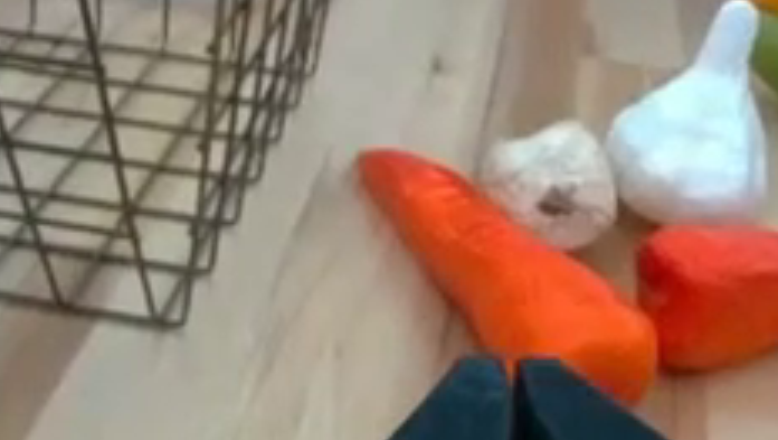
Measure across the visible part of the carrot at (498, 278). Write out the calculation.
Real span ≈ 3.2 cm
Opposite edges: (465, 325), (532, 232)
Span in pixels = √((532 − 465)² + (325 − 232)²) = 115 px
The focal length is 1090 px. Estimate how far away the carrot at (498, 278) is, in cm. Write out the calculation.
Depth = focal length × real span ÷ span in pixels = 1090 × 3.2 ÷ 115 = 30.3 cm
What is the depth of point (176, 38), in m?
0.454
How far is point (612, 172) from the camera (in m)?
0.344
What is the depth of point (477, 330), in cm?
30.4
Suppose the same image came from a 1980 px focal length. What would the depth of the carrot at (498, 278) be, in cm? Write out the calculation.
Depth = focal length × real span ÷ span in pixels = 1980 × 3.2 ÷ 115 = 55.1 cm
